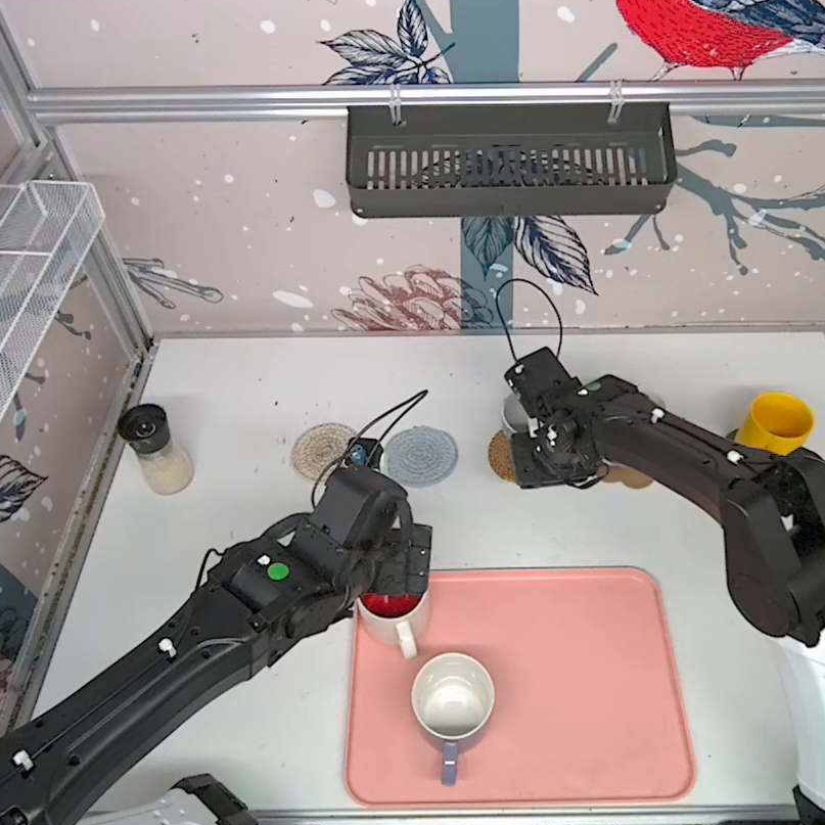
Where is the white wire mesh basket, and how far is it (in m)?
(49, 226), 0.938 m
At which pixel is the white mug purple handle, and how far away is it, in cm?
(452, 697), 84.6 cm
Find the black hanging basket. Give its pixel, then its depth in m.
(505, 163), 1.073 m
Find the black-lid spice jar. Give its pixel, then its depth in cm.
(144, 428), 97.4 cm
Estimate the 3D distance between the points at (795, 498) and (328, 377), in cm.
75.4
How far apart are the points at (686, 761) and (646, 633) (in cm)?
14.7
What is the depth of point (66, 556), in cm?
103.7
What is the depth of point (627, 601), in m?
0.92
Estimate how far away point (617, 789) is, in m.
0.79
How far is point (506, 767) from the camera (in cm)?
81.0
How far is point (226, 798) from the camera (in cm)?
68.1
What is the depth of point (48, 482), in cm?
102.3
